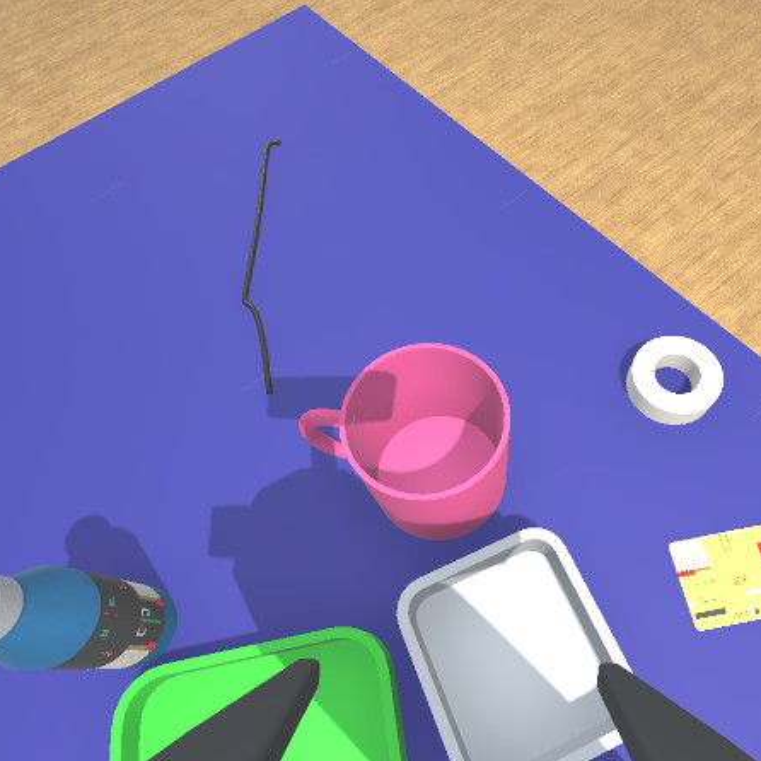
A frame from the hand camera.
**Gripper tips nearest to the card at x=748, y=574 or the bottle at x=72, y=620?**
The nearer one: the bottle.

**Shift the hand to face the mug at x=424, y=437: how much over and up or down (m)?**
Move 0.026 m left and 0.052 m up to align with the mug at x=424, y=437.

**To have my jaws aim straight at the roll of tape at x=685, y=362, which way in my camera view: up or down?**
Up, as the camera sees it.

**Which of the point at x=621, y=364 or the tray at x=511, y=664 is nearest the gripper's fingertips?**
The tray at x=511, y=664 is nearer.

**Please report the left/right offset of the roll of tape at x=685, y=362 from the gripper. I need it in m.**
Roughly 0.161 m right for the roll of tape at x=685, y=362.

